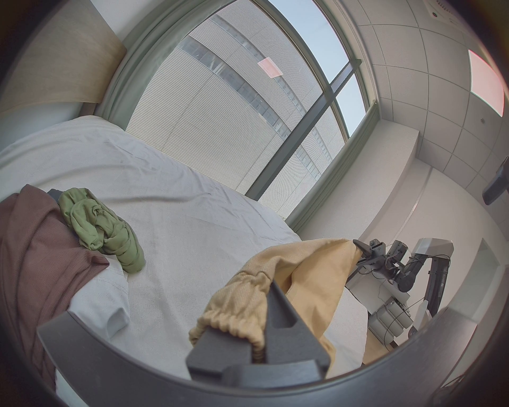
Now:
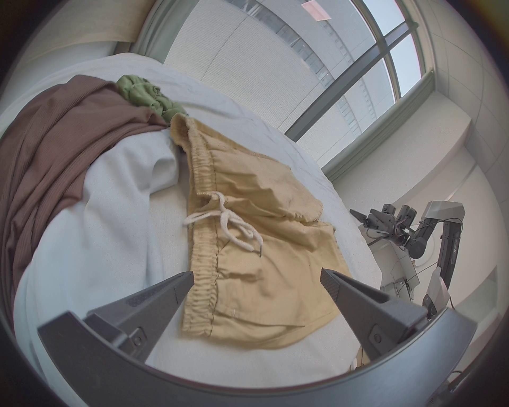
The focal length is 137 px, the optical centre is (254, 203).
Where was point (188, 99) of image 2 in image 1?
[139, 188]
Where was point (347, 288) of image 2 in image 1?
on the gripper
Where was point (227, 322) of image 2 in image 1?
out of view
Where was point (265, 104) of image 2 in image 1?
[224, 169]
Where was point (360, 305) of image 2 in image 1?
on the gripper
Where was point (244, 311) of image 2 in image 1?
out of view
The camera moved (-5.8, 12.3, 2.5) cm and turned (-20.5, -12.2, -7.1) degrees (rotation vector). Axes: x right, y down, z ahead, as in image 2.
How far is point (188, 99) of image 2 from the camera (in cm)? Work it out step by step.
Same point in image 1: (139, 188)
Lens distortion: too large to triangulate
Depth ≈ 37.0 cm
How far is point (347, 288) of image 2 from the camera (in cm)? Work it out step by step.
Same point in image 1: it moves with the camera, so can't triangulate
Depth ≈ 5.8 cm
